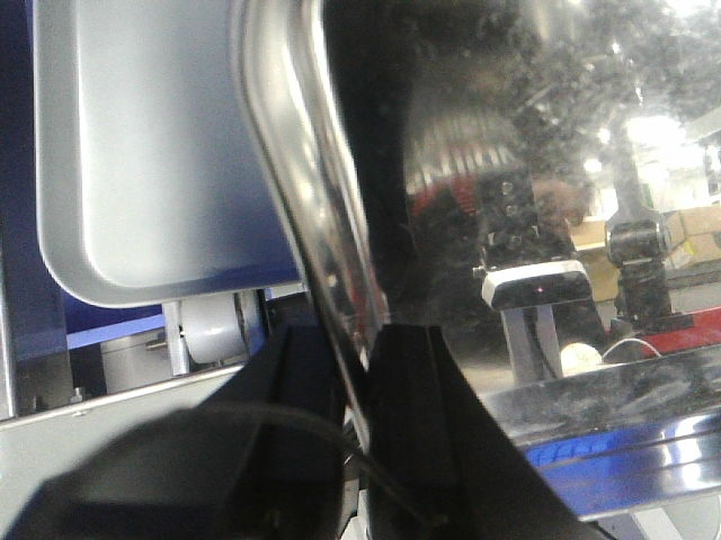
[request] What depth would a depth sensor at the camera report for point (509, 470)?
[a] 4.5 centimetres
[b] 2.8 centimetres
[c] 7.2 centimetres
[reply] c
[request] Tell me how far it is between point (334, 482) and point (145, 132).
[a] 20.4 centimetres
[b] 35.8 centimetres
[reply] a
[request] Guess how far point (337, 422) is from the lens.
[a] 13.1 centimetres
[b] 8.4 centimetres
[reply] b
